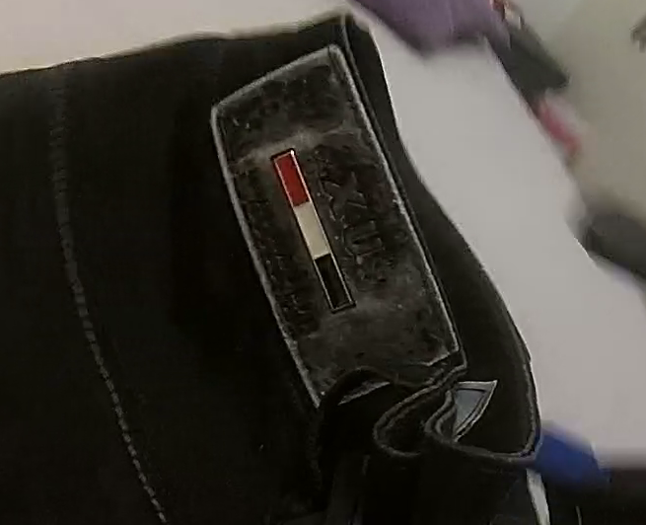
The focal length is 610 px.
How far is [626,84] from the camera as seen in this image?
7.483ft

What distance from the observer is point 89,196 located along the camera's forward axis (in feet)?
0.61

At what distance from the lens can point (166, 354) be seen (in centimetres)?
17.5

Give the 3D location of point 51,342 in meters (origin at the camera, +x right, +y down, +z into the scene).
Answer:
(-0.084, 0.022, 0.176)

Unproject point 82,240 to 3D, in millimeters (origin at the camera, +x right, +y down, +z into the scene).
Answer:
(-76, -8, 185)

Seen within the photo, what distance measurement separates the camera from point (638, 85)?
7.322ft

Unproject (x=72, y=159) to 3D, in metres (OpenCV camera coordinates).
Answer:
(-0.082, -0.035, 0.189)

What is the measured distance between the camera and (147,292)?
0.595 feet

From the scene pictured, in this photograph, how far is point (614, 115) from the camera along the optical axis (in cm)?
229.5

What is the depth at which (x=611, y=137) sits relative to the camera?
7.492 feet

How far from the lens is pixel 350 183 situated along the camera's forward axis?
150 mm

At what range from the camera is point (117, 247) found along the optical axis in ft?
0.60
